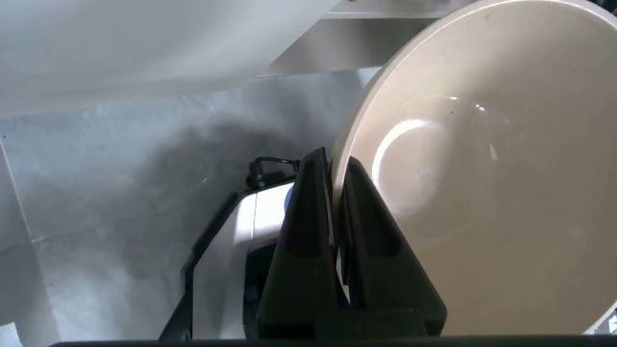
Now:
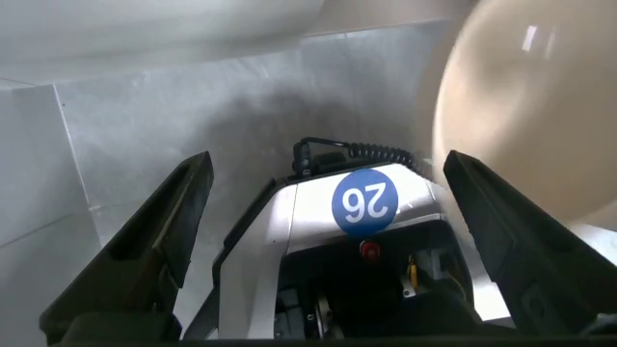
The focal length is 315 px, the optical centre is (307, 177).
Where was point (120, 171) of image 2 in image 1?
[69, 199]
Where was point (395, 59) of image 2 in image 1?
[315, 96]
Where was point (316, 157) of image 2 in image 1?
[265, 174]
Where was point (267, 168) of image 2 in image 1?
[215, 189]
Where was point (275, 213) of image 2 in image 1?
[239, 218]
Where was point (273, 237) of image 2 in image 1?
[239, 238]
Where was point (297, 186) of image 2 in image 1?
[257, 194]
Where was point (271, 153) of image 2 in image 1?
[218, 176]
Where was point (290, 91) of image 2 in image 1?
[233, 122]
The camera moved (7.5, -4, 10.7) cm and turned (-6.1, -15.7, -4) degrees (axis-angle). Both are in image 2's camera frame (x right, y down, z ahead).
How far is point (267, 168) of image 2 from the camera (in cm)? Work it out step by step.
Same point in image 1: (215, 189)
Lens distortion: small
With the camera's turn undone = (215, 189) rotated by (6.1, 15.7, 4) degrees = (304, 152)
Parallax in x = 304 - 267 = 37 px
Pixels from centre = 304 - 307 = -3 px
Depth = (focal length * move right - pixels from centre * move ahead) / parallax = (315 * 7.5 - (-3) * 10.7) / 37 = (2362.5 - (-32.1)) / 37 = 2394.6 / 37 = 64.7 cm
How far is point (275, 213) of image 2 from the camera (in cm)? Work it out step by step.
Same point in image 1: (239, 218)
Lens distortion: small
With the camera's turn undone = (239, 218) rotated by (6.1, 15.7, 4) degrees = (325, 182)
Parallax in x = 325 - 275 = 50 px
Pixels from centre = 325 - 307 = 18 px
Depth = (focal length * move right - pixels from centre * move ahead) / parallax = (315 * 7.5 - 18 * 10.7) / 50 = (2362.5 - 192.6) / 50 = 2169.9 / 50 = 43.4 cm
